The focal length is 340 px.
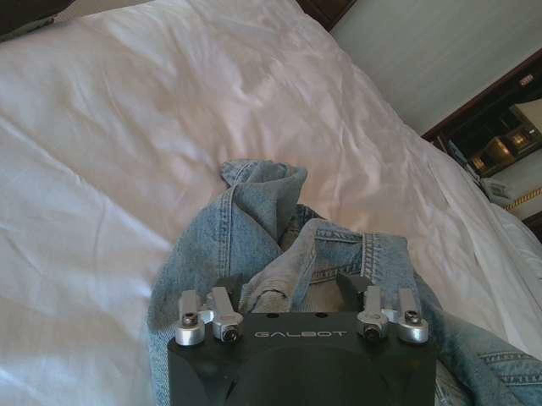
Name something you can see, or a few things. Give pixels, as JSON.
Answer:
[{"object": "jacket", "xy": [280, 228]}]

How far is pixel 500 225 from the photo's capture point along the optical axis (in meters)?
1.308

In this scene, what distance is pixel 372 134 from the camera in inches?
40.24

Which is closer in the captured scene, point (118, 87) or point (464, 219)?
point (118, 87)

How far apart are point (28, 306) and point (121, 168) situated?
0.469 ft

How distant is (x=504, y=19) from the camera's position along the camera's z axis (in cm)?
292.9

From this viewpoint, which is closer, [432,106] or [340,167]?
[340,167]

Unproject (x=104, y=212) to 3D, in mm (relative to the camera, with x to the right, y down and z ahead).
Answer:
(-139, 5, 277)

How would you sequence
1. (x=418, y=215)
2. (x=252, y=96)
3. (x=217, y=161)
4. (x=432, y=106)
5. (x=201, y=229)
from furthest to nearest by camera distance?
(x=432, y=106)
(x=418, y=215)
(x=252, y=96)
(x=217, y=161)
(x=201, y=229)

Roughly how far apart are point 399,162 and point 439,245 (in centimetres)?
34.2

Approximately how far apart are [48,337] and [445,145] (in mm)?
2609

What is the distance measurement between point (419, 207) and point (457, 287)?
24.5cm

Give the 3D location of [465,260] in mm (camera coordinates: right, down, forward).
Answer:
(518, 146, 887)

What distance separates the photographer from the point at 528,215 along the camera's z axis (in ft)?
6.991

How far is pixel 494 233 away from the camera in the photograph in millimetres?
1145

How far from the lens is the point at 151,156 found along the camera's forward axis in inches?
13.81

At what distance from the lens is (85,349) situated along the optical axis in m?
0.218

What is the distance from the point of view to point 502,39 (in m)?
3.020
